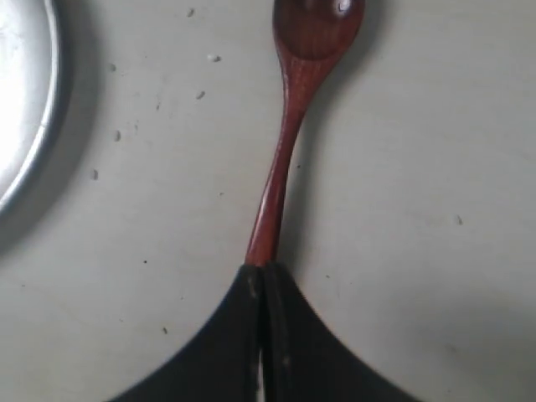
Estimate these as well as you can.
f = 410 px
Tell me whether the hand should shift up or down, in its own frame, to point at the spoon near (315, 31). up
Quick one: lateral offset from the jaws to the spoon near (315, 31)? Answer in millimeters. 23 to the right
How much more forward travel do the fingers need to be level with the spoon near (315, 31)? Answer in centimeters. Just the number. 9.1
